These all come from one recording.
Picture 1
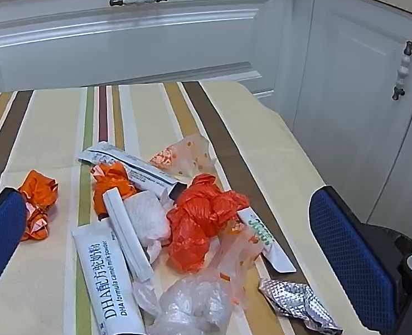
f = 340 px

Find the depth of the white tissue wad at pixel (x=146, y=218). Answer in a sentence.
The distance from the camera to the white tissue wad at pixel (x=146, y=218) is 28.8cm.
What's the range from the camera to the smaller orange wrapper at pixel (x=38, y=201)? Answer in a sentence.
The smaller orange wrapper at pixel (x=38, y=201) sits 28.9cm from the camera.
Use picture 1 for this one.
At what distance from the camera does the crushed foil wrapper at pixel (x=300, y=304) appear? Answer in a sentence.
The scene depth at the crushed foil wrapper at pixel (x=300, y=304) is 25.4cm.
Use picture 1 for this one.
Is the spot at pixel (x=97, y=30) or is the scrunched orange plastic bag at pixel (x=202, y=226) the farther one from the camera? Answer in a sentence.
Ranking the spot at pixel (x=97, y=30) and the scrunched orange plastic bag at pixel (x=202, y=226) by depth, the farther comes out as the spot at pixel (x=97, y=30).
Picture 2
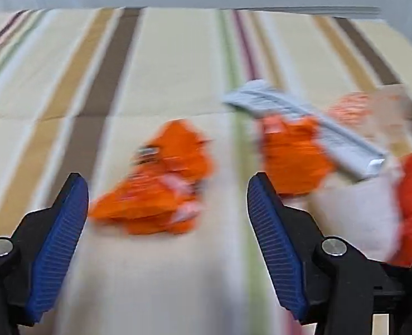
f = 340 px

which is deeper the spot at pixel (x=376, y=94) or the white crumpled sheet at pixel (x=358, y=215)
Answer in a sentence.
As for the spot at pixel (x=376, y=94) and the white crumpled sheet at pixel (x=358, y=215), the farther away is the spot at pixel (x=376, y=94).
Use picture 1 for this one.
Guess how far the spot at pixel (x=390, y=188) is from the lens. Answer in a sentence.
From the lens, the spot at pixel (x=390, y=188) is about 69.6cm away.
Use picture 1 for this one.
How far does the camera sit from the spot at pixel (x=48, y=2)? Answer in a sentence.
The camera is separated from the spot at pixel (x=48, y=2) by 53.3cm.
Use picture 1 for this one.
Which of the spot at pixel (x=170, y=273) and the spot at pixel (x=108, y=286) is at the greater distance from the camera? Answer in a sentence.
In terms of distance to the camera, between the spot at pixel (x=170, y=273) and the spot at pixel (x=108, y=286) the larger belongs to the spot at pixel (x=170, y=273).
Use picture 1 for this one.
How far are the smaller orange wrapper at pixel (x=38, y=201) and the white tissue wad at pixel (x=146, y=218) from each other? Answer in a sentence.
From the smaller orange wrapper at pixel (x=38, y=201) to the white tissue wad at pixel (x=146, y=218) it is 10.2cm.
